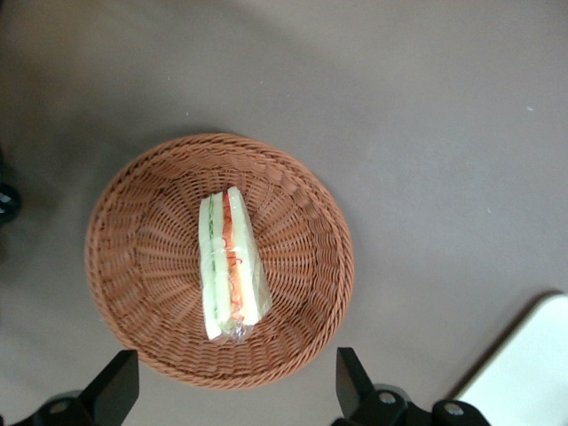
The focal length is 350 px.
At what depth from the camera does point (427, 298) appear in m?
0.432

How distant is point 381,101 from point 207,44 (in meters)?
0.201

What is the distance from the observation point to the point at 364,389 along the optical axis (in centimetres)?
11.2

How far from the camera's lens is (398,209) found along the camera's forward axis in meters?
0.408

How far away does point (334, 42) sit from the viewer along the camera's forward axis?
370 millimetres

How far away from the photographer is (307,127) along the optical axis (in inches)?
15.32

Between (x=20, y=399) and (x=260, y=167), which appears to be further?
(x=20, y=399)

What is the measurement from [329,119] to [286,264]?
6.87 inches

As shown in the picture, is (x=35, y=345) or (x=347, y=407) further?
(x=35, y=345)

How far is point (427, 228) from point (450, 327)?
13.7 cm

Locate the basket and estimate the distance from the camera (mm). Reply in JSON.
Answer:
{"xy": [133, 231], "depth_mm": 399}

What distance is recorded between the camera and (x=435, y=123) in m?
0.386

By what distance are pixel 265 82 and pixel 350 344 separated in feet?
1.117

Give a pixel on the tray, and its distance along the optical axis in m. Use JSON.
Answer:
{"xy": [533, 373], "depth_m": 0.446}

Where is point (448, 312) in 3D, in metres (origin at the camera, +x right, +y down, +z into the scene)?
(0.206, 0.121, 0.435)

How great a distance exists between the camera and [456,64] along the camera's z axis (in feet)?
1.219

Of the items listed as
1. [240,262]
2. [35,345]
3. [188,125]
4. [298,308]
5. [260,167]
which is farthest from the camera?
[35,345]

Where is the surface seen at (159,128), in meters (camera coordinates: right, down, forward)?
(-0.146, -0.102, 0.393)

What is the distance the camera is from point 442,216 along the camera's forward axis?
16.09 inches
